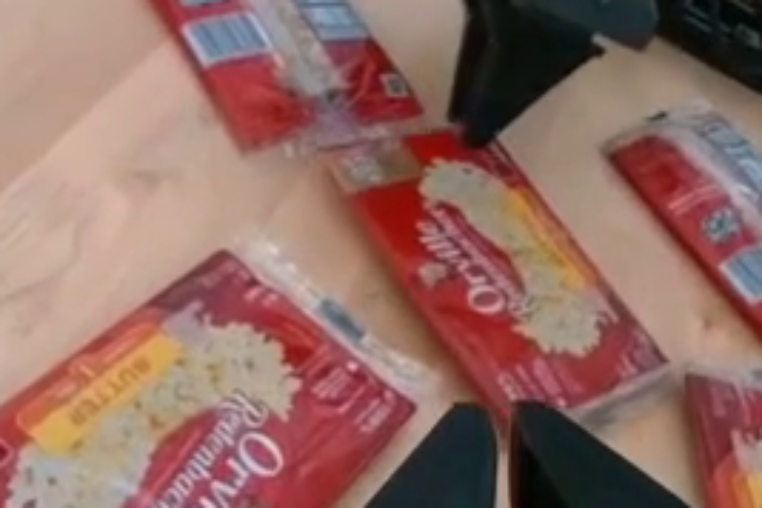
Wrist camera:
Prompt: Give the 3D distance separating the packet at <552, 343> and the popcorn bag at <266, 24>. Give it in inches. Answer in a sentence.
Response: The actual distance between the packet at <552, 343> and the popcorn bag at <266, 24> is close to 8.4 inches.

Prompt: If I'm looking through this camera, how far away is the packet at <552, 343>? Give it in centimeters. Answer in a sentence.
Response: Looking through the camera, the packet at <552, 343> is about 39.8 centimeters away.

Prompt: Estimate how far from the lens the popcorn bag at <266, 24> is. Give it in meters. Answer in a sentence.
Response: The popcorn bag at <266, 24> is at a depth of 0.460 meters.

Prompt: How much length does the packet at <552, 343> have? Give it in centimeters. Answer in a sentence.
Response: Judging from the image, the packet at <552, 343> is about 16.0 centimeters long.

